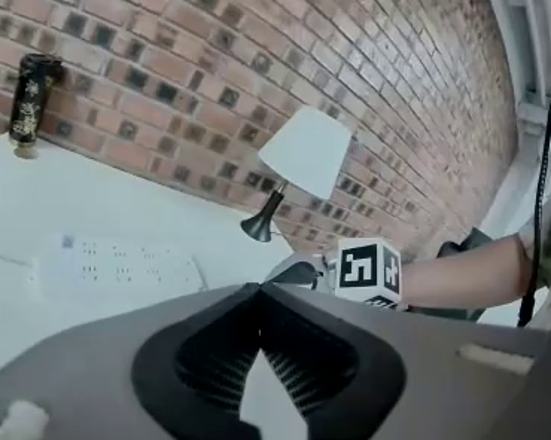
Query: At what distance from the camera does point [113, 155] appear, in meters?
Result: 0.45 m
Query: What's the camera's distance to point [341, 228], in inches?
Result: 37 in
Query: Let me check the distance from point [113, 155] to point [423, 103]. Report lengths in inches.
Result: 44 in
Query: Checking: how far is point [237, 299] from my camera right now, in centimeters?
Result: 10 cm
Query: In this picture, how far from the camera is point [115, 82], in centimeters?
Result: 36 cm
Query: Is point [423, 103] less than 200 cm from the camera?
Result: yes
